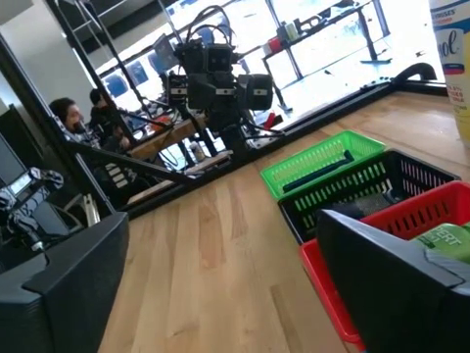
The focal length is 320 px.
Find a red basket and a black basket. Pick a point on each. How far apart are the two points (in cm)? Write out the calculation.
Red basket: at (454, 202), depth ≈ 27.5 cm
Black basket: at (394, 172), depth ≈ 38.3 cm
Offset across the image ≈ 3.1 cm
Depth offset = 38.3 − 27.5 = 10.8 cm
Total distance = √(offset across the image² + depth offset²) = √(3.1² + 10.8²) = 11.2 cm
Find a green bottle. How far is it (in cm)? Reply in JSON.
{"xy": [463, 243], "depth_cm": 23.9}
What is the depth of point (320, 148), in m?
0.500
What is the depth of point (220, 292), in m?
0.386
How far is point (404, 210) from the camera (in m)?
0.284
